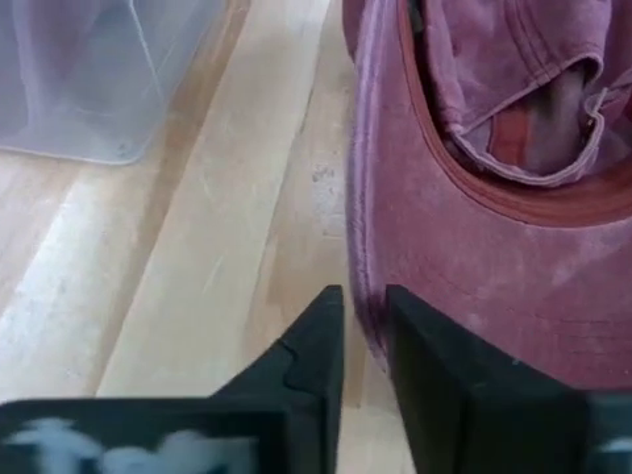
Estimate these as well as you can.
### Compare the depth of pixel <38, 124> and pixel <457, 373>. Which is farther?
Pixel <38, 124>, it's more distant.

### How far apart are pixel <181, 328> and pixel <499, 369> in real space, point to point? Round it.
Around 0.12 m, point to point.

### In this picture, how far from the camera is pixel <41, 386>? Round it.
0.15 m from the camera.

